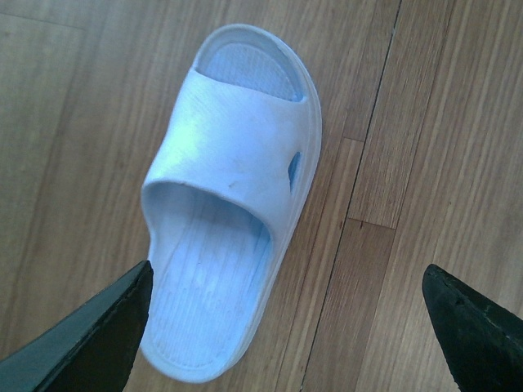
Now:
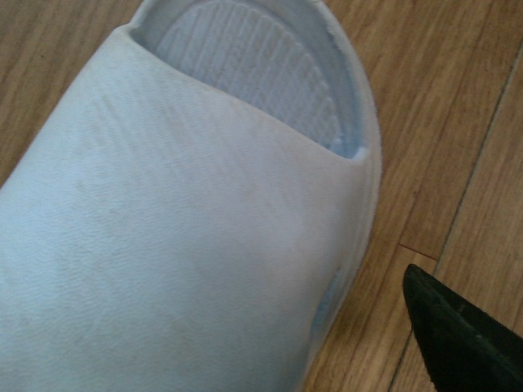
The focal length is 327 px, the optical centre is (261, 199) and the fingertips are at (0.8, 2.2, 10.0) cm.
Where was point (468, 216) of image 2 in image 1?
[378, 116]
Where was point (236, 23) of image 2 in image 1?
[237, 53]
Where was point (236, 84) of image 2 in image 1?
[243, 80]
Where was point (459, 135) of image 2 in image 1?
[367, 75]
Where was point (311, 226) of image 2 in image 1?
[279, 129]
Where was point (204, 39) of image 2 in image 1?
[225, 64]
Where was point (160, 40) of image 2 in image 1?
[206, 68]
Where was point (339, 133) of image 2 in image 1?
[294, 92]
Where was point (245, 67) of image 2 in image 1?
[245, 72]
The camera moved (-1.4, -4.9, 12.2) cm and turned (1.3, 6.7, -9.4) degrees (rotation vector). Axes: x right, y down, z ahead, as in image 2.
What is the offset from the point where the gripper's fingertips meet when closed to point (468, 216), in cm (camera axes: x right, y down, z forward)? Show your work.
Same point in image 1: (378, 116)
Lens distortion: small
Without the rotation = (378, 116) rotated by (-1.3, -6.7, 9.4) degrees = (347, 143)
Shift in x = 347 - 468 = -121 px
Pixels from centre = 347 - 261 = 86 px
Depth = (focal length · move right - pixels from centre · move ahead) / shift = (327 · (-1.4) - 86 · 12.2) / (-121) = (-457.8 - 1049.2) / (-121) = -1507 / (-121) = 12.5 cm
Right of the camera = (x - centre x) · depth / focal length = (468 - 261) · 12.5 / 327 = 7.9 cm
Down from the camera = (y - centre y) · depth / focal length = (216 - 199) · 12.5 / 327 = 0.6 cm
Offset = (right, down, depth) - fingertips = (7.9, 0.6, 12.5) - (0.8, 2.2, 10.0) = (7.1, -1.6, 2.5) cm
Would closing now pinch that exact spot? no
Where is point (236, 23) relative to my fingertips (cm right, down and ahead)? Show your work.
Same point in image 1: (237, 53)
Lens distortion: small, but the shift is too small to rely on once the turn is undone
Depth by eye ≈ 8.7 cm
Right of the camera = (x - centre x) · depth / focal length = (236 - 261) · 8.7 / 327 = -0.7 cm
Down from the camera = (y - centre y) · depth / focal length = (23 - 199) · 8.7 / 327 = -4.7 cm
Offset = (right, down, depth) - fingertips = (-0.7, -4.7, 8.7) - (0.8, 2.2, 10.0) = (-1.5, -6.9, -1.3) cm
Would closing now pinch that exact spot? no
